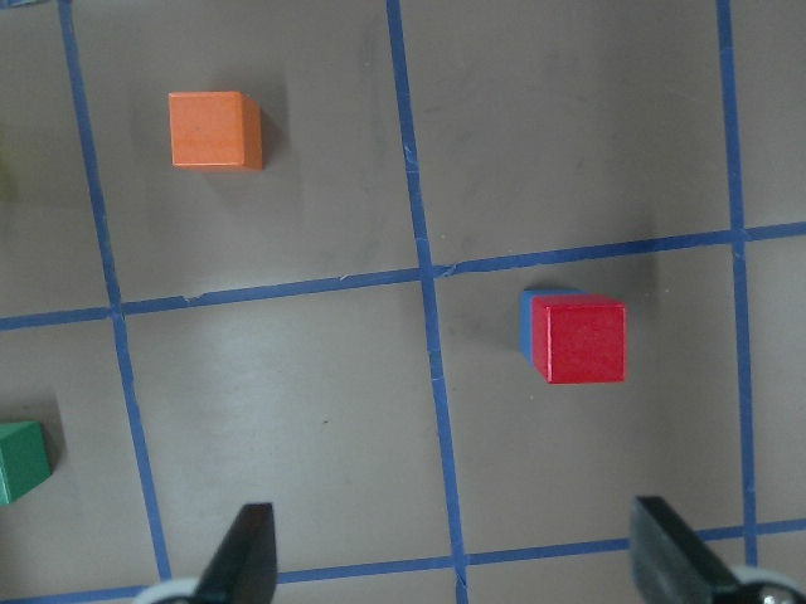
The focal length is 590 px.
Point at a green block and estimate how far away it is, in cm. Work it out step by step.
Location: (23, 458)
Opposite edges: (25, 422), (25, 492)
Size in pixels = 492 − 422 = 70 px
Real size ≈ 5.4 cm
Distance from the camera = focal length × real size / size in pixels = 590 × 5.4 / 70 = 45.5 cm
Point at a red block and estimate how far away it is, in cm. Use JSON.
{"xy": [577, 327], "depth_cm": 35.3}
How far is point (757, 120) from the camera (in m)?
0.431
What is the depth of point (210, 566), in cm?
11.7
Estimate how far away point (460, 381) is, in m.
0.463
